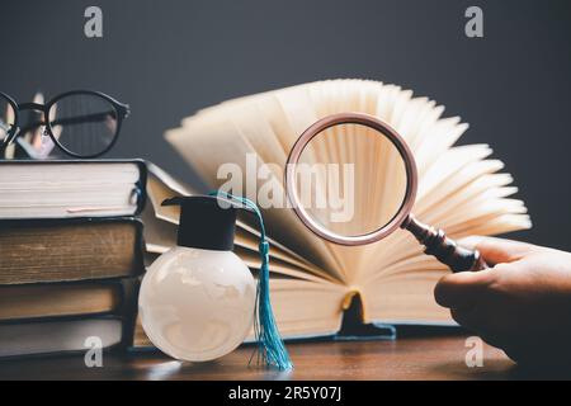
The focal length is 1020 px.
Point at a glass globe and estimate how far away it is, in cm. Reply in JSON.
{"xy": [197, 303], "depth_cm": 54.8}
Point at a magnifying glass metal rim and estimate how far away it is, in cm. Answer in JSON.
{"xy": [382, 131], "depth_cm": 56.1}
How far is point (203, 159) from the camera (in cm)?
64.7
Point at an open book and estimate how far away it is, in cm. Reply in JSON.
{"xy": [316, 259], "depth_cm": 63.7}
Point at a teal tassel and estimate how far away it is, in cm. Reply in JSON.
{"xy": [263, 301], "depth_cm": 57.5}
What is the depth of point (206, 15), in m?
0.68
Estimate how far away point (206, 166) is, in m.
0.65
